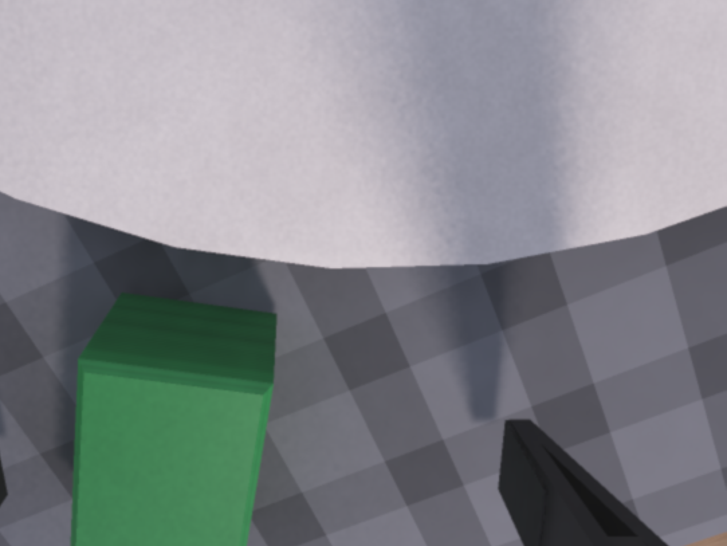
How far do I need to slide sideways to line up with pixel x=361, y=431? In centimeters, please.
2.1 right
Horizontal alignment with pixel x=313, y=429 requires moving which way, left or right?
right
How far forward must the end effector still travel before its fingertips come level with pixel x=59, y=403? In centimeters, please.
0.9
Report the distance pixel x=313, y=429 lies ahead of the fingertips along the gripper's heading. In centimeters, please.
1.0
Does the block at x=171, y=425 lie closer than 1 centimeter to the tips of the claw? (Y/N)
N
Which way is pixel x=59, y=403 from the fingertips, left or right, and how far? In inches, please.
1.5 left
